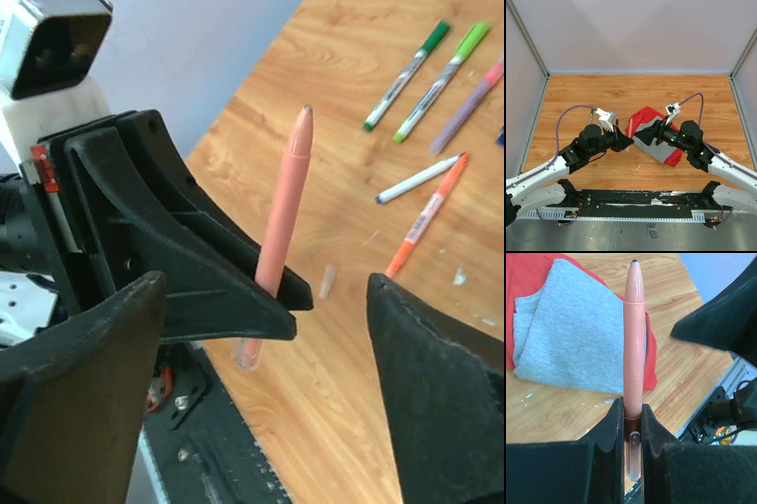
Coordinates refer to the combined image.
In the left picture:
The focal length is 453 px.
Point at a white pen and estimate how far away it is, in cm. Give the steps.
Pixel: (419, 180)
Edges: (377, 201), (459, 157)
Size in pixels = sqrt((459 - 377)^2 + (201 - 157)^2) = 93 px
Actual size ≈ 8.1 cm
Depth = focal length * actual size / size in pixels = 453 * 8.1 / 93 = 39.5 cm
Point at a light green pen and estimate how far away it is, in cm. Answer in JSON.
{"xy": [441, 80], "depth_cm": 44.0}
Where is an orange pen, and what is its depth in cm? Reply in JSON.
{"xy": [430, 213], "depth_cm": 38.7}
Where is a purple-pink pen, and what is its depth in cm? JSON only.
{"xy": [473, 96], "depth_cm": 40.6}
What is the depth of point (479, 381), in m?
0.071
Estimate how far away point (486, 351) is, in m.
0.084
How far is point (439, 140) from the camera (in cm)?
41.1
